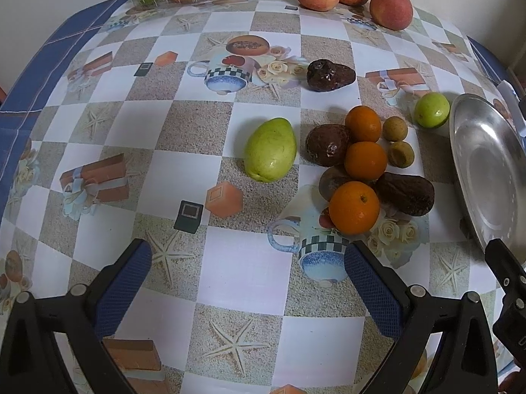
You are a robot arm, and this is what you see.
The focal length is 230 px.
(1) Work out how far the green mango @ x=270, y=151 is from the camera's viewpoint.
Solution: 16.1 centimeters.
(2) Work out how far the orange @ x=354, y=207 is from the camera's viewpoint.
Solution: 14.5 centimeters.
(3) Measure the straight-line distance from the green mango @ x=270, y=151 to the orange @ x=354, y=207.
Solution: 7.0 centimeters.
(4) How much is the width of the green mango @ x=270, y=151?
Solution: 3.8 centimeters.
